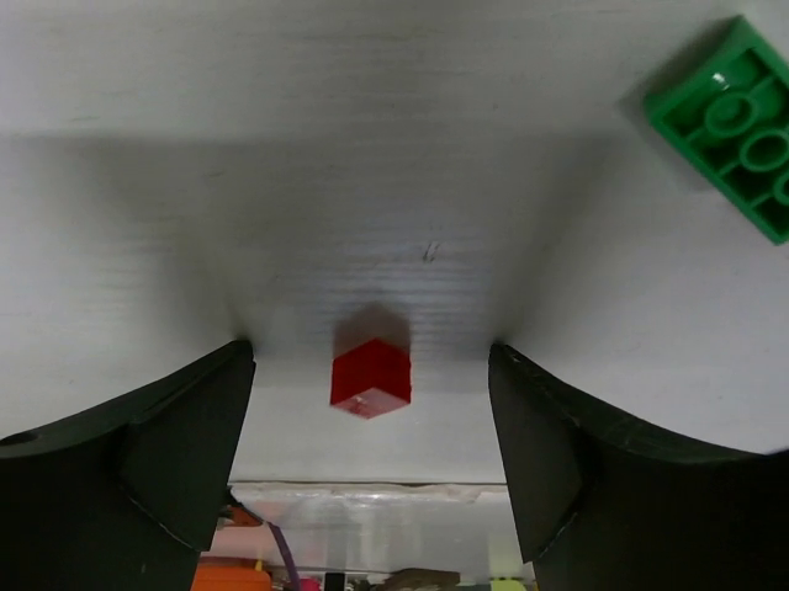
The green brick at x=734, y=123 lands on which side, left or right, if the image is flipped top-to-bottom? Right
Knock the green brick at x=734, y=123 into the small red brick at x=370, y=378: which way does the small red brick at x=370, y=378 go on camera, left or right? Left
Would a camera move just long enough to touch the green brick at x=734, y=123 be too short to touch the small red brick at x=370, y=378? Yes
